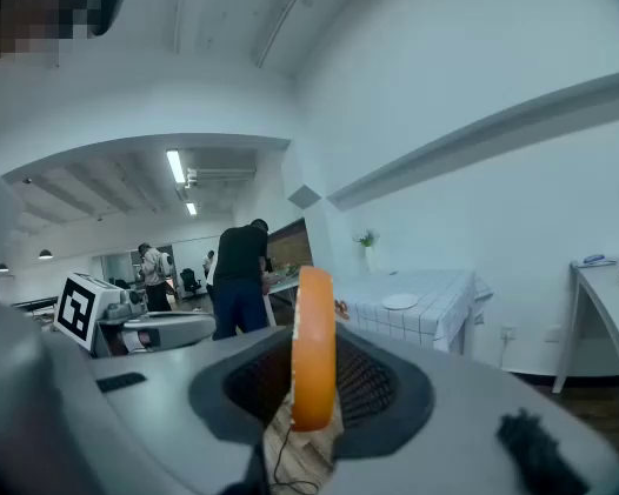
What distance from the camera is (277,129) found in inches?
61.35

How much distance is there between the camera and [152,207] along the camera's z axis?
4.91m

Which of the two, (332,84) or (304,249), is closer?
(332,84)

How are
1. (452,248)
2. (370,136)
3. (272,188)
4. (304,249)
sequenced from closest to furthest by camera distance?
(452,248) → (370,136) → (304,249) → (272,188)

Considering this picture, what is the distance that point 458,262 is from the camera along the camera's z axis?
872mm

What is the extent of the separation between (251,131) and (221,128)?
274 mm

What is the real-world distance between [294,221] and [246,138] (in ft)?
3.90

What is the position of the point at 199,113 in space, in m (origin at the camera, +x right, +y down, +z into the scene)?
(-1.031, -1.219, 1.237)

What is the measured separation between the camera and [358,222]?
5.001 ft

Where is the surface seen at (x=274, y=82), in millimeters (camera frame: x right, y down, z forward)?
(-431, -1951, 1609)

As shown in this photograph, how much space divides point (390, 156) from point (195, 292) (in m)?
7.36

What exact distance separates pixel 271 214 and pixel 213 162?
189.7 cm

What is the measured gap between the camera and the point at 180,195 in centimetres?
365.0

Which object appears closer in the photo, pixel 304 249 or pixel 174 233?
pixel 304 249

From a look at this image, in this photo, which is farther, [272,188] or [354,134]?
[272,188]

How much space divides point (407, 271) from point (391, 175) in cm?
69.3

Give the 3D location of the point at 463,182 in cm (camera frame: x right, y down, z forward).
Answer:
(85.1, -34.8, 75.6)

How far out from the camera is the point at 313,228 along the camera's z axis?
5.941 ft

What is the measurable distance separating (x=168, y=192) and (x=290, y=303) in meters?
4.84

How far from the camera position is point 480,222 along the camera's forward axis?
2.372 feet

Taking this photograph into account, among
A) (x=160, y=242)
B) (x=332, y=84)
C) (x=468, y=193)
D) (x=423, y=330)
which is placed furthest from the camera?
(x=160, y=242)

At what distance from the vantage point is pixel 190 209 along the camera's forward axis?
486.3 cm

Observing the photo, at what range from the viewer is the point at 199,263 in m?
6.17
